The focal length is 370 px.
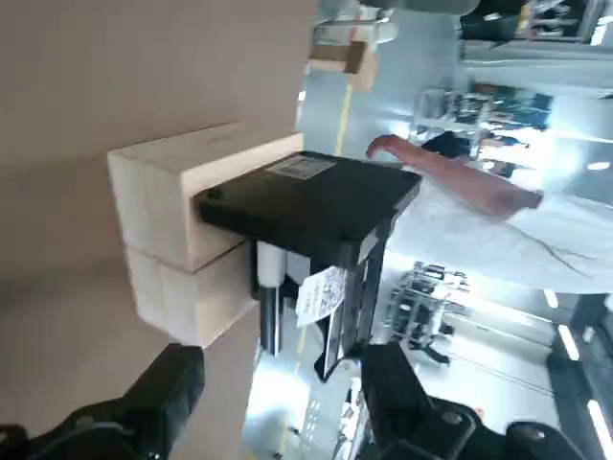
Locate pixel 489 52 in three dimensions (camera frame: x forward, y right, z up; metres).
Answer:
(5.159, 2.535, 2.555)

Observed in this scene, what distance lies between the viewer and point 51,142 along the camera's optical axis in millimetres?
296

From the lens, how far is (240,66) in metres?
0.468

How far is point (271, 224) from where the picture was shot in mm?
285

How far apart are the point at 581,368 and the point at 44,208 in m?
6.844

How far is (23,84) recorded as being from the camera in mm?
270

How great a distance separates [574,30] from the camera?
492.3cm

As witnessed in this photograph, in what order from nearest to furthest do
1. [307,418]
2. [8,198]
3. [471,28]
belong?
[8,198] < [307,418] < [471,28]

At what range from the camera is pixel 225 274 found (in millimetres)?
389

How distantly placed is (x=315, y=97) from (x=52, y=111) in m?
2.033

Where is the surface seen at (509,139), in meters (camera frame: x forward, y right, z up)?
(5.999, 3.254, 1.543)

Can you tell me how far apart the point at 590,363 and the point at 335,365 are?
653.7 centimetres

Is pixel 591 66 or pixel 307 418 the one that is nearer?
pixel 307 418

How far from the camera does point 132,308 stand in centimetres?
41.8

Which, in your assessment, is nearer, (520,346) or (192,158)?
(192,158)

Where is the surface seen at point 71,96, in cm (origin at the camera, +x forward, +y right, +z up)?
(30.1, -19.5, 11.3)

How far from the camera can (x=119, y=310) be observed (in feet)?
1.320

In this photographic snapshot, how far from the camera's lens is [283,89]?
56.3cm

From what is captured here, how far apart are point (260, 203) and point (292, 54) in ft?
1.145

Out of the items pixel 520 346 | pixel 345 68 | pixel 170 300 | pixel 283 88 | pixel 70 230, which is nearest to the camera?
pixel 70 230

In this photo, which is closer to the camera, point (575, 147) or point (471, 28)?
point (471, 28)

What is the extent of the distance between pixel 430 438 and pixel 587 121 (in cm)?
724.7

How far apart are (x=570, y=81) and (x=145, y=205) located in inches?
268.57
